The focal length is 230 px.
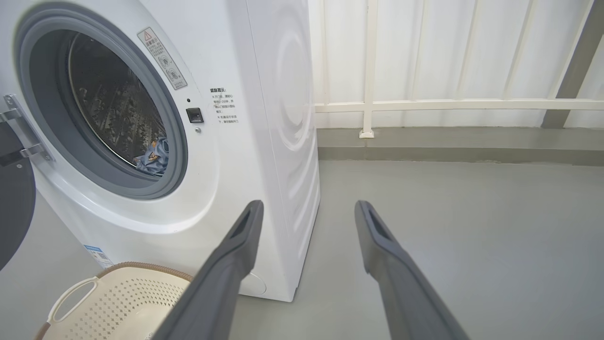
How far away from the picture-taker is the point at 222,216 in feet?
1.326

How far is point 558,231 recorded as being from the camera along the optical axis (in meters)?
0.610

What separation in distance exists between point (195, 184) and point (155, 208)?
0.138 meters

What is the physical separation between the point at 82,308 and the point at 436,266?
31.87 inches

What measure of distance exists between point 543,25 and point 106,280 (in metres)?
1.598

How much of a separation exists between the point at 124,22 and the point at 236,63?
16.4 cm

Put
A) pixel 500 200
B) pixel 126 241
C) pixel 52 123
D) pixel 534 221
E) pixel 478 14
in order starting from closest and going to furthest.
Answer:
pixel 52 123
pixel 126 241
pixel 534 221
pixel 500 200
pixel 478 14

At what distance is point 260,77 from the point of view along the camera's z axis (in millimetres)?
316

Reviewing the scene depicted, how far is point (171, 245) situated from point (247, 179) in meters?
0.285

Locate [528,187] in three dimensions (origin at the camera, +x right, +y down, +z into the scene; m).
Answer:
(0.790, 0.063, 0.785)

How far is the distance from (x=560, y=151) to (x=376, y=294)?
98.4 centimetres

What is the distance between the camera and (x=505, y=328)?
43.4 cm

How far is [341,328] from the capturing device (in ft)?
1.558

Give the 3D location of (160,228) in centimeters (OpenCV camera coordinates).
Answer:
(-30.1, 12.5, 48.0)

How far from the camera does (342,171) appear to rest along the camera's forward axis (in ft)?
3.288

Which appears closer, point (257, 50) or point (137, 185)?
point (257, 50)

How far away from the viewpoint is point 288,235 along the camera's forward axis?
0.473 m

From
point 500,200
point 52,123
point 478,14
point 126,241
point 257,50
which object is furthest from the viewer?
point 478,14

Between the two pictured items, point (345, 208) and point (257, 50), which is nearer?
point (257, 50)

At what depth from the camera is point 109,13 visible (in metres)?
0.276

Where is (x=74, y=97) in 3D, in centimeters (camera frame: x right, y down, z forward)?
(-47.1, -14.9, 45.1)

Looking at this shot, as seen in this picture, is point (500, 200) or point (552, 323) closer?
point (552, 323)

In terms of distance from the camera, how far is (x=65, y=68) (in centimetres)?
41.5
